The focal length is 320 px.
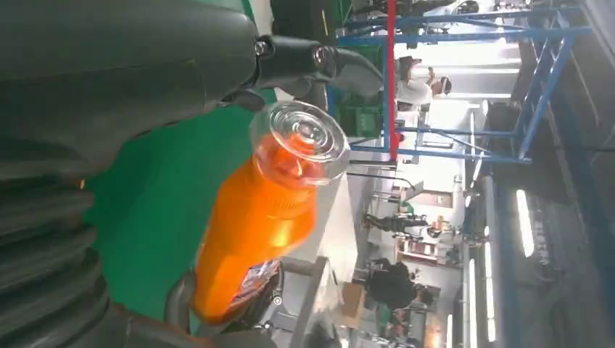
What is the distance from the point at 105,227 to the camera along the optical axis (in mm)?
399

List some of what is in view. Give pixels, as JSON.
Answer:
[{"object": "cap", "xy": [298, 138]}]

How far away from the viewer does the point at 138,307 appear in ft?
1.524

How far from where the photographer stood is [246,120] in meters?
0.728
